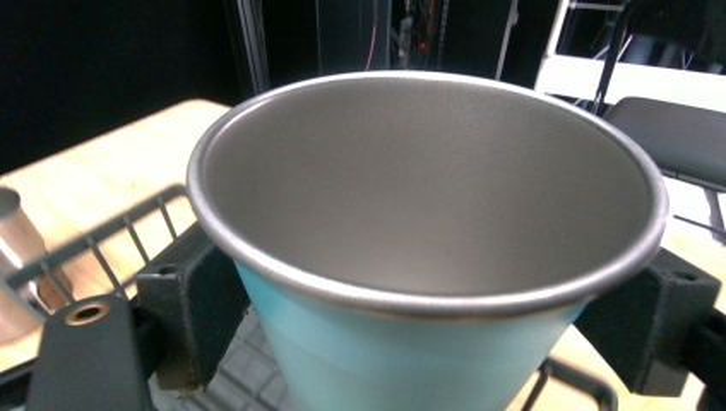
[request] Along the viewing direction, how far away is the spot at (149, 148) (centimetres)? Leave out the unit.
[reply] 46.1
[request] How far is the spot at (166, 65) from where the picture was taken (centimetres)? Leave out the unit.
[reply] 111.2
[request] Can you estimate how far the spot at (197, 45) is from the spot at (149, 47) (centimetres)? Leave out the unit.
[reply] 17.3
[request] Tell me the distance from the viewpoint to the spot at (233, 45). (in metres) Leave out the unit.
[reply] 1.307
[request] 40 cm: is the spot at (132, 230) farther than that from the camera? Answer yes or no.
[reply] no
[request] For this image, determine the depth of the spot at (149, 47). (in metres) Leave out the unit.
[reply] 1.042
